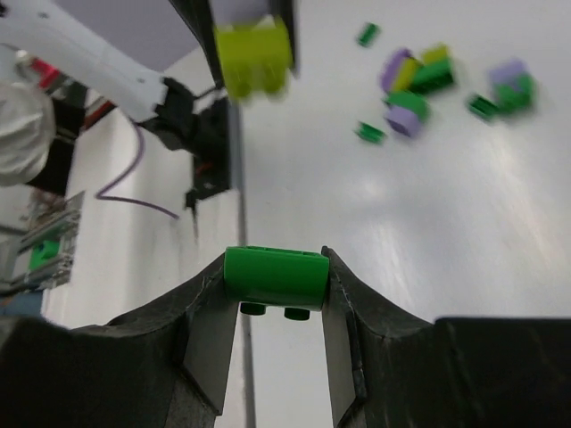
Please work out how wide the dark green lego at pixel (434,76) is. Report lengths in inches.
Around 1.2 inches, I'd say.
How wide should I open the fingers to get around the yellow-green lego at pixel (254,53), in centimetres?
3.1 centimetres or so.
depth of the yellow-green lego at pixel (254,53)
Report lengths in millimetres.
The depth is 154 millimetres.
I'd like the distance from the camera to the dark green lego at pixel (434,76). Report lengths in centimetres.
About 40.3 centimetres.
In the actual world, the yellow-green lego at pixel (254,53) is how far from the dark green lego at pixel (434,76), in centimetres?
The distance is about 32.0 centimetres.
